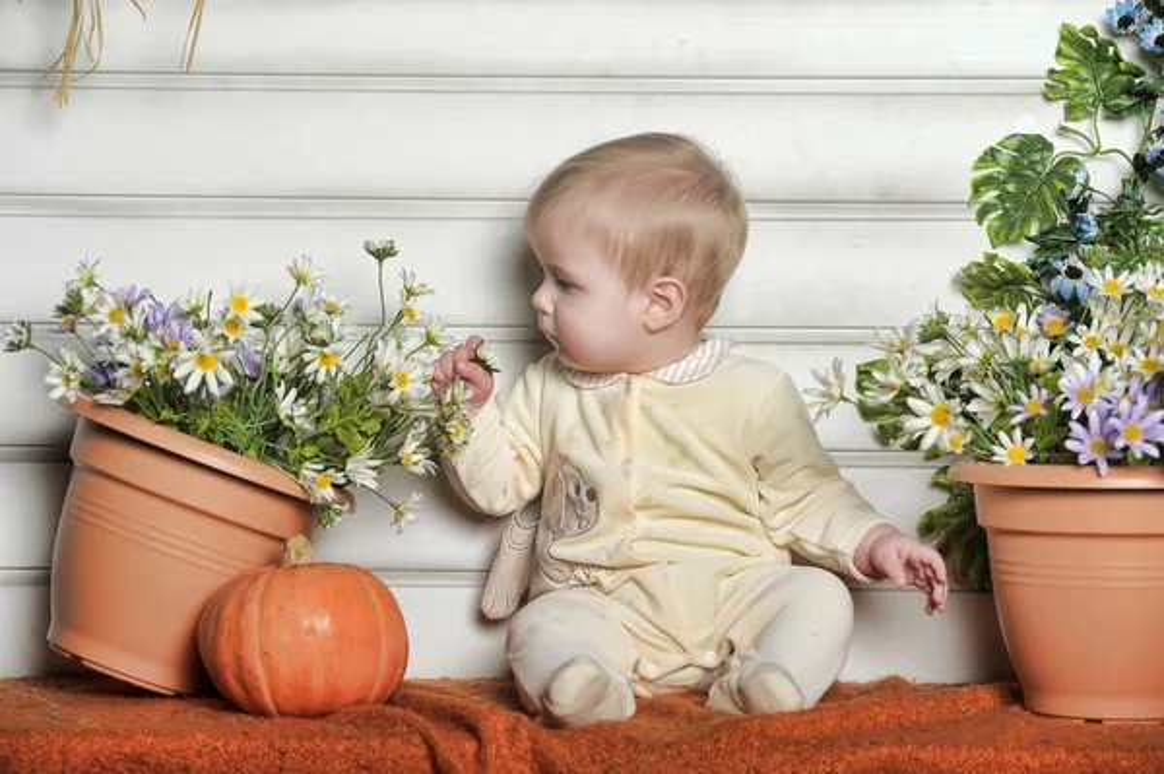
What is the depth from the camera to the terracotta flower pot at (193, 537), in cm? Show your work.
Edge pixels: (71, 442), (311, 534)
Physical span parallel to the image plane: about 19.5 cm
Span in pixels = sqrt((311 - 71)^2 + (534 - 442)^2) = 257 px
Focal length: about 2660 px
Depth = focal length * physical span / span in pixels = 2660 * 19.5 / 257 = 201.8 cm
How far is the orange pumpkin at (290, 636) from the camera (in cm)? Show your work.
Edge pixels: (196, 628), (407, 628)
Physical span parallel to the image plane: about 15.6 cm
Span in pixels = 407 - 196 = 211 px
Depth = focal length * physical span / span in pixels = 2660 * 15.6 / 211 = 196.7 cm
